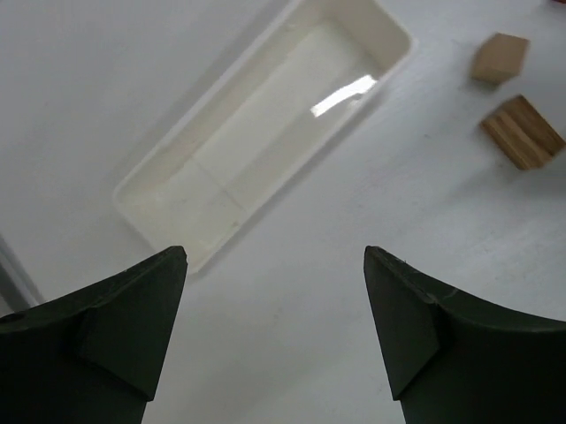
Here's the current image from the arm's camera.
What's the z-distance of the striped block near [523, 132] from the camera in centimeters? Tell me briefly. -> I'd say 29.0 centimeters.
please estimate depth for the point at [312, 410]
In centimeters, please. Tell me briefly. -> Looks like 35.5 centimeters.
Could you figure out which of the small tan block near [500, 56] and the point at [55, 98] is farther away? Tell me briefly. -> I'd go with the point at [55, 98].
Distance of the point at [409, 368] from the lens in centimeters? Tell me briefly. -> About 9.6 centimeters from the camera.
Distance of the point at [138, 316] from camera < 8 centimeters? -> nope
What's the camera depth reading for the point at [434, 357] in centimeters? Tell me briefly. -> That's 7.9 centimeters.
